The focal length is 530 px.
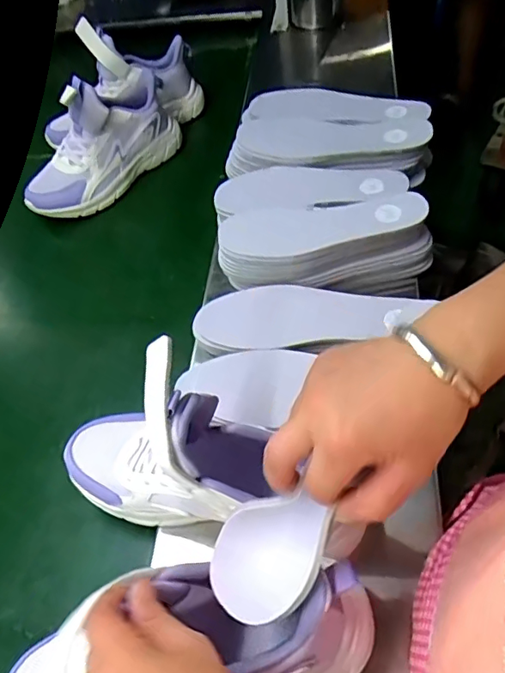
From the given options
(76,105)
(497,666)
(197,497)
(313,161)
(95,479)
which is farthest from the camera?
(76,105)

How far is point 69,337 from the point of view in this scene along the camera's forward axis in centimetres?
64.3

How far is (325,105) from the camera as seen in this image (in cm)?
67.4

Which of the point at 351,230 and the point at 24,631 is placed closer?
the point at 24,631

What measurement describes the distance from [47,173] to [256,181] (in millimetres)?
334

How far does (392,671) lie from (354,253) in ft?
1.30

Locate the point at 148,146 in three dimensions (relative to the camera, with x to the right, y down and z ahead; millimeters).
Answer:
(-154, -281, 779)

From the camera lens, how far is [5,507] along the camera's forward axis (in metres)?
0.52

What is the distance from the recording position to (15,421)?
0.59m

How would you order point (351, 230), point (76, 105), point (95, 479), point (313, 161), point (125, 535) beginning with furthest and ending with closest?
1. point (76, 105)
2. point (313, 161)
3. point (351, 230)
4. point (125, 535)
5. point (95, 479)

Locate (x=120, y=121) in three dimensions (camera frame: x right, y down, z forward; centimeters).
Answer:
(-18.6, -30.4, 74.5)

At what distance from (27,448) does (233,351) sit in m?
0.25

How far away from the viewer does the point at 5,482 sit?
54.2 cm

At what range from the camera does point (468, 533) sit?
0.29 m

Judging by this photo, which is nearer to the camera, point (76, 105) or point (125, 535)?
point (125, 535)

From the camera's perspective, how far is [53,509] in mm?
509

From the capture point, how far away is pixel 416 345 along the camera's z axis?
0.25 meters

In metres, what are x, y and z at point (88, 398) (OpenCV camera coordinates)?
(-0.182, 0.069, 0.586)

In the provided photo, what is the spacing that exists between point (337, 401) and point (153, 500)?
219mm

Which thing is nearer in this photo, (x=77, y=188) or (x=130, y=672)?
(x=130, y=672)

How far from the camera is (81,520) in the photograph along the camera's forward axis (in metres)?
0.50

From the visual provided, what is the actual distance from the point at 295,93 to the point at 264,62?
18.10 inches

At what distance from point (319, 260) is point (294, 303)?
0.174 ft
